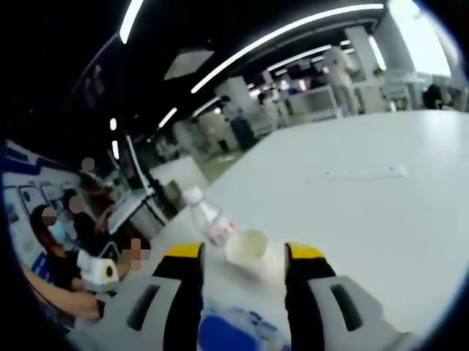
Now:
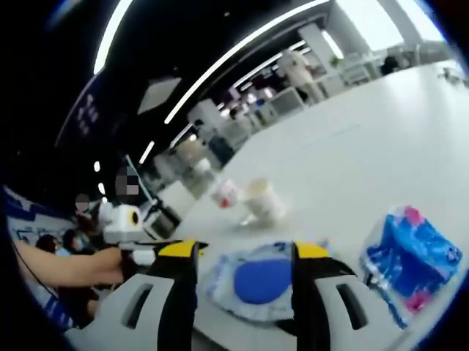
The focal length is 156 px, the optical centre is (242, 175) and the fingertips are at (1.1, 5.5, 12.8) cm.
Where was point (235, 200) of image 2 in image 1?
[224, 244]
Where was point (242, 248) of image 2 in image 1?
[218, 297]
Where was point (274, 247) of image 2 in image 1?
[249, 315]
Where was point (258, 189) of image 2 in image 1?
[252, 252]
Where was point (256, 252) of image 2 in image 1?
[229, 311]
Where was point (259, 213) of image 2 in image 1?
[246, 273]
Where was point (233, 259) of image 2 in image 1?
[206, 307]
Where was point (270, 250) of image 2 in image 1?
[244, 316]
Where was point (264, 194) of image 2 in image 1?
[256, 262]
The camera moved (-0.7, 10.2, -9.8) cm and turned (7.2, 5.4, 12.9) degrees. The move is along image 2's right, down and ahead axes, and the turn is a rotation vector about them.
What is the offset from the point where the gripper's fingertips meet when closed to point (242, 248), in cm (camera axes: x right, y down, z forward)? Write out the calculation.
Match in image 1: (218, 297)
Lens distortion: too large to triangulate
Depth by eye ~ 29.3 cm
Right of the camera ~ -0.1 cm
Down from the camera ~ 14.8 cm
Offset = (right, down, depth) - fingertips = (-0.1, 14.8, 29.3) - (1.1, 5.5, 12.8) = (-1.2, 9.3, 16.5) cm
Between the fingers? no
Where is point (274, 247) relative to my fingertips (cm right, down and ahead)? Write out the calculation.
Match in image 1: (249, 315)
Lens distortion: too large to triangulate
Depth by eye ~ 23.1 cm
Right of the camera ~ 5.2 cm
Down from the camera ~ 11.7 cm
Offset = (right, down, depth) - fingertips = (5.2, 11.7, 23.1) - (1.1, 5.5, 12.8) = (4.1, 6.2, 10.3) cm
Between the fingers? no
